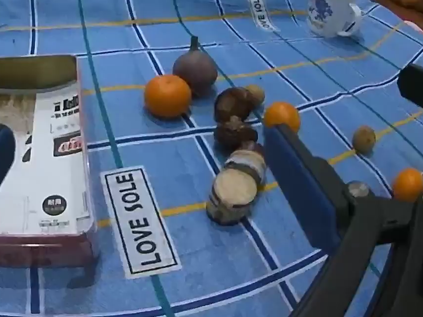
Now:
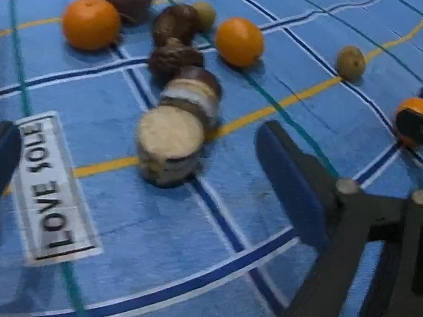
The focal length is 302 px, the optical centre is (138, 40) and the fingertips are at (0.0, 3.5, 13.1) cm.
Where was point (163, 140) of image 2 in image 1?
[231, 193]
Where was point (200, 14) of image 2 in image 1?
[254, 96]
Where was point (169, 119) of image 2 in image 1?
[234, 178]
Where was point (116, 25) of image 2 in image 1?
[188, 100]
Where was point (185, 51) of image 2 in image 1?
[245, 129]
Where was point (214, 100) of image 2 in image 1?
[264, 166]
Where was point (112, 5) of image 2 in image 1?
[186, 83]
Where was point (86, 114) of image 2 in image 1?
[166, 169]
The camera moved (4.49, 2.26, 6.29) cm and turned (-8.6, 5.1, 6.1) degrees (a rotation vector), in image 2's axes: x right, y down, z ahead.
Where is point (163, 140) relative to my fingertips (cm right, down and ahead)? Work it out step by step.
In image 1: (231, 193)
Lens distortion: too large to triangulate
Estimated depth: about 13.9 cm
Right of the camera: about 1.2 cm
Down from the camera: about 4.8 cm
From the fingertips = (right, down, depth) - fingertips = (1.2, 4.8, 13.9) - (0.0, 3.5, 13.1) = (1.2, 1.3, 0.8) cm
If I closed now, would that point be between the fingertips? maybe
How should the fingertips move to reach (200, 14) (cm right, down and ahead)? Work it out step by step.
In image 1: (254, 96)
Lens distortion: too large to triangulate
Estimated depth: about 25.2 cm
Right of the camera = (x - centre x) * depth / focal length = (200 - 138) * 25.2 / 302 = 5.2 cm
Down from the camera = (y - centre y) * depth / focal length = (14 - 40) * 25.2 / 302 = -2.2 cm
From the fingertips = (right, down, depth) - fingertips = (5.2, -2.2, 25.2) - (0.0, 3.5, 13.1) = (5.2, -5.7, 12.1) cm
If I closed now, would that point be between the fingertips? no
